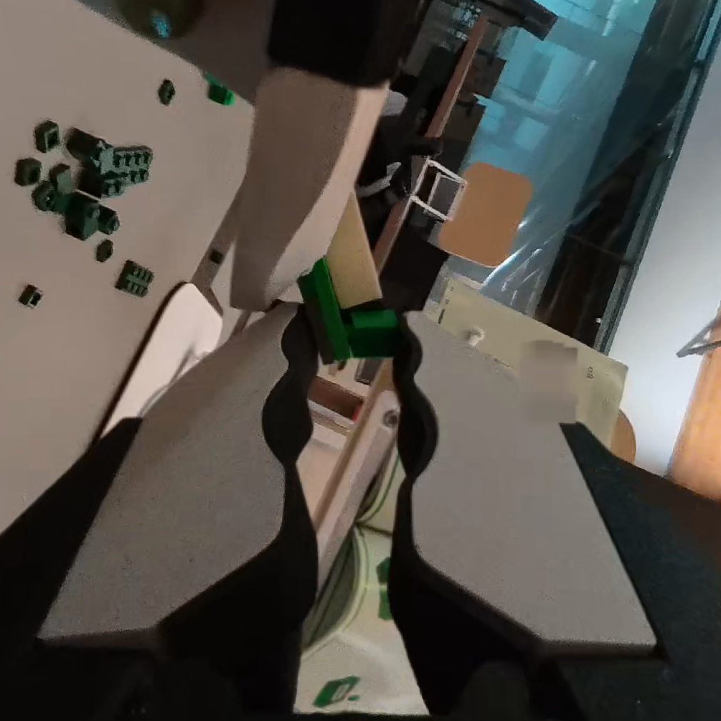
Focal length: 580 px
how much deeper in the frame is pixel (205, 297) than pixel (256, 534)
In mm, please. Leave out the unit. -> 375
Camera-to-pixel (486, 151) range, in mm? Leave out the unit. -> 4516
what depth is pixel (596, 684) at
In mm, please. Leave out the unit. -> 59
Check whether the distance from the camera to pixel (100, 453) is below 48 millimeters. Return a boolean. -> false
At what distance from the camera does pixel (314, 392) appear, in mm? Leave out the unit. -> 2503
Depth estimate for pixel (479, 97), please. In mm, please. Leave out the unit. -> 4568
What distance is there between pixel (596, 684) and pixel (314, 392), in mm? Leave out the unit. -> 2457
